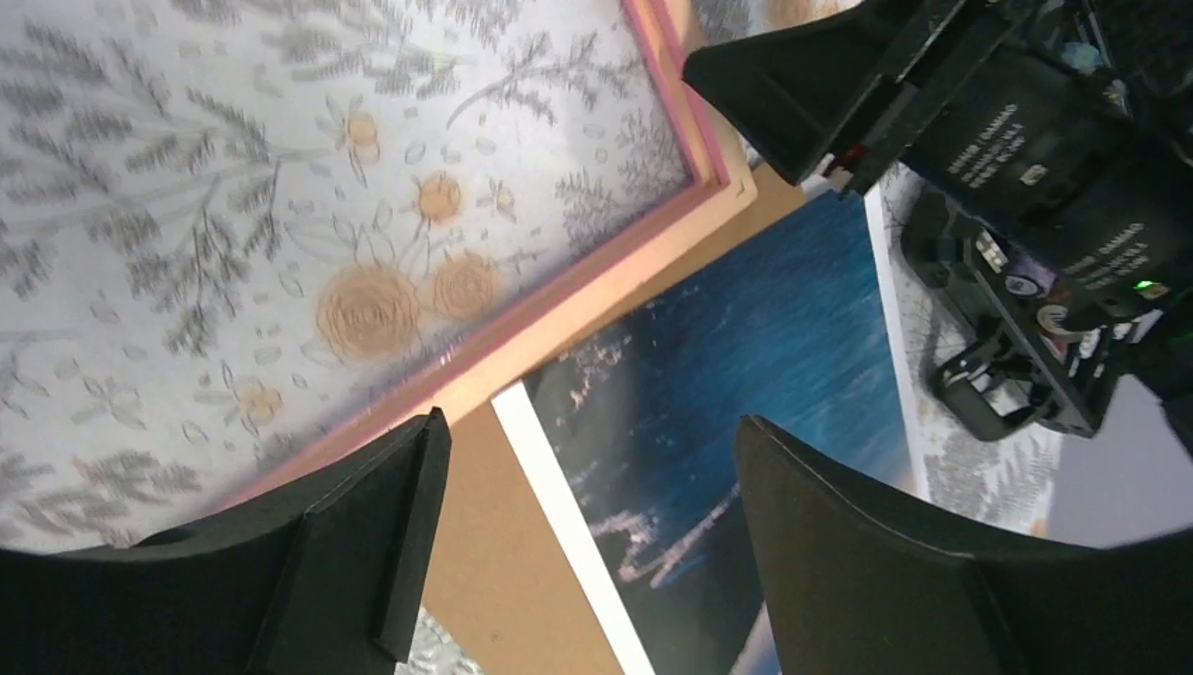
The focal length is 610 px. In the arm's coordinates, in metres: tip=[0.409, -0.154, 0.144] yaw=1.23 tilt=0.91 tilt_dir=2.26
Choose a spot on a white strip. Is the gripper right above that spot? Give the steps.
White strip: pixel (511, 404)
Spot straight below the gripper: (424, 354)
Gap right in the image ≈ 0.037 m
Gap up in the image ≈ -0.025 m
Image right, in the arm's axes = (cos(yaw), sin(yaw)) = (cos(1.23), sin(1.23)) = (0.334, 0.942)
Image up, in the arm's axes = (-sin(yaw), cos(yaw)) = (-0.942, 0.334)
Move = gap right · image right + gap up · image up = 0.037 · (0.334, 0.942) + (-0.025) · (-0.942, 0.334) = (0.036, 0.027) m
New position = tip + move = (0.409, -0.154) + (0.036, 0.027) = (0.445, -0.127) m
Length of the move = √(0.036² + 0.027²) = 0.045 m
Lined up (within 0.02 m)? 0.045 ≥ 0.02, so no
